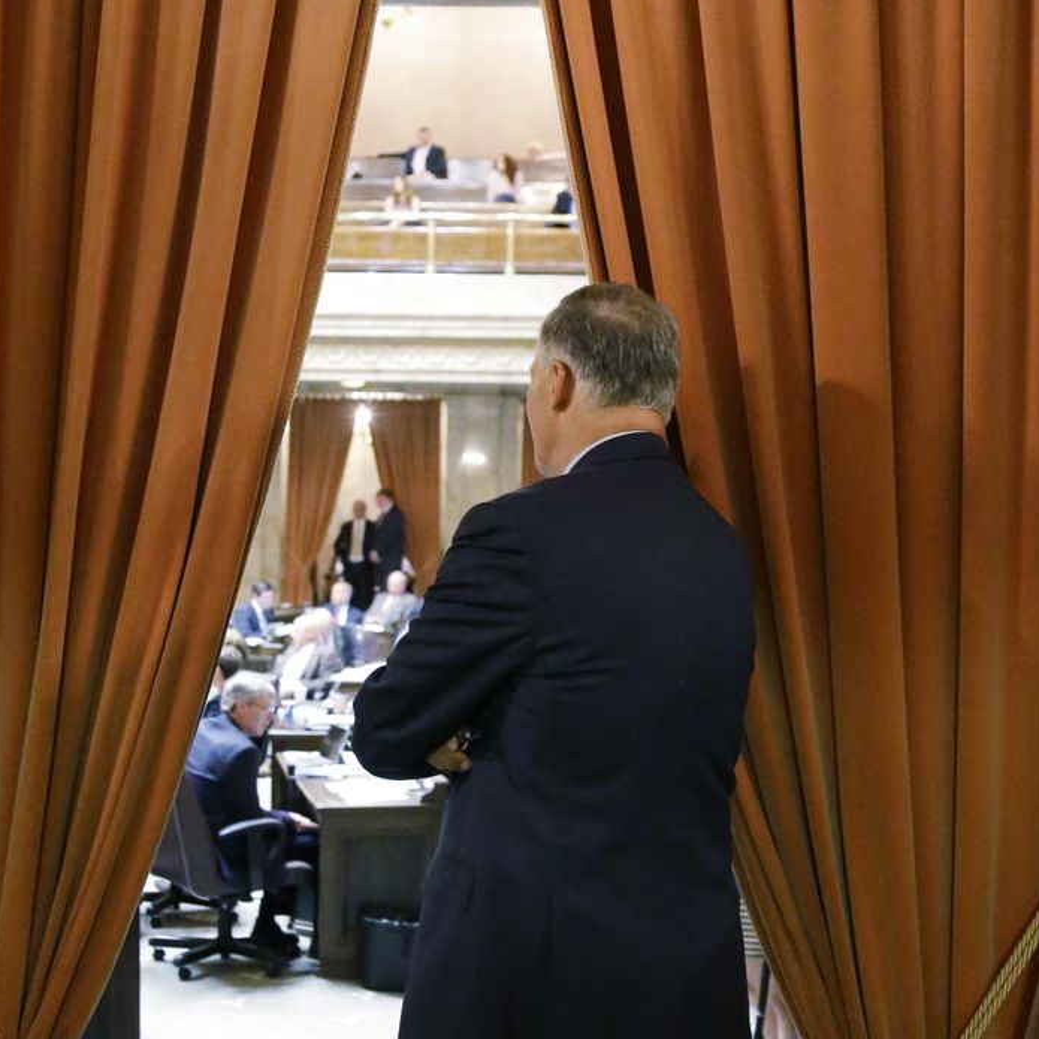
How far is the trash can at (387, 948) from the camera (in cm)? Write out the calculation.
Endpoints: (387, 911), (387, 995)
True size ≈ 29.1 cm
Size in the image = 995 − 911 = 84 px
Focal length ≈ 2030 px
Distance from the camera = focal length × true size ÷ size in the image = 2030 × 29.1 ÷ 84 = 703.2 cm
